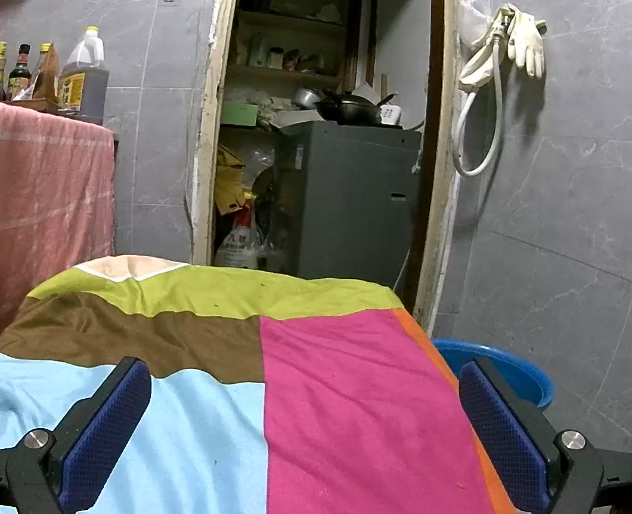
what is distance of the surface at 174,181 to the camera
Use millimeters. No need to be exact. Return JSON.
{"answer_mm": 850}
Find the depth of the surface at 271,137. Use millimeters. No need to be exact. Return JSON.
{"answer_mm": 2009}
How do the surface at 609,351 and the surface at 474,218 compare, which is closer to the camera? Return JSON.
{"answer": "surface at 609,351"}
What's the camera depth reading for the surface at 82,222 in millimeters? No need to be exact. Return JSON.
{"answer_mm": 545}
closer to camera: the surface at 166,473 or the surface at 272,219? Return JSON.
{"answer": "surface at 166,473"}
